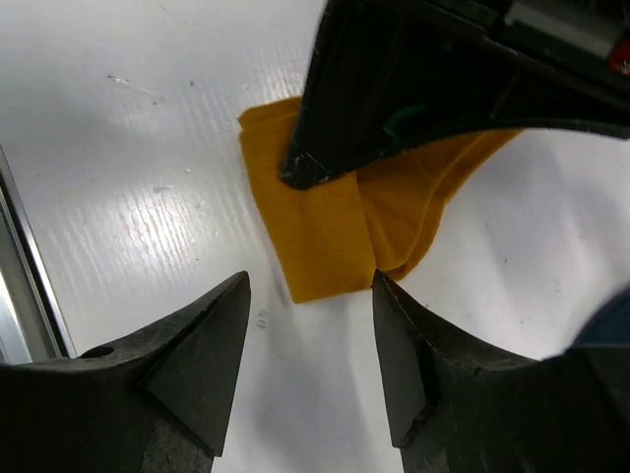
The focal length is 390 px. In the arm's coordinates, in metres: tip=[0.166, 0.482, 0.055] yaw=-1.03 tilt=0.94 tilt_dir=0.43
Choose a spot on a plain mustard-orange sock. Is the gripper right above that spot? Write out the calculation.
Plain mustard-orange sock: pixel (348, 227)
Where the gripper would land: (304, 279)
Offset right in the picture: about 0.018 m
Offset up in the picture: about 0.023 m
Picture right, in the arm's axes = (cos(yaw), sin(yaw)) = (cos(-1.03), sin(-1.03)) = (0.515, -0.857)
Picture up, in the arm's axes = (-sin(yaw), cos(yaw)) = (0.857, 0.515)
Move = offset right * picture right + offset up * picture up = 0.018 * (0.515, -0.857) + 0.023 * (0.857, 0.515) = (0.029, -0.004) m
New position = tip + move = (0.166, 0.482) + (0.029, -0.004) = (0.195, 0.478) m
Length of the move = sqrt(0.029^2 + (-0.004)^2) = 0.029 m
Lined up (within 0.02 m)? 0.029 >= 0.02, so no
